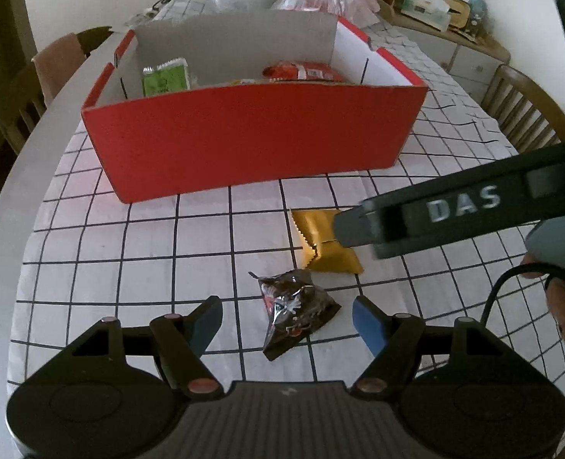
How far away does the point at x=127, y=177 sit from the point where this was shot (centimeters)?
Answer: about 21.2cm
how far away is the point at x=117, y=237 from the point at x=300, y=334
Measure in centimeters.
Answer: about 17.1cm
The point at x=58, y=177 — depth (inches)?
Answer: about 9.9in
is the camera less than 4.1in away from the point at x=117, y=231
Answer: no
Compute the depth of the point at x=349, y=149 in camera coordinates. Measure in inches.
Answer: about 9.8in
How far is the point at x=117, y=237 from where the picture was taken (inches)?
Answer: about 8.6in
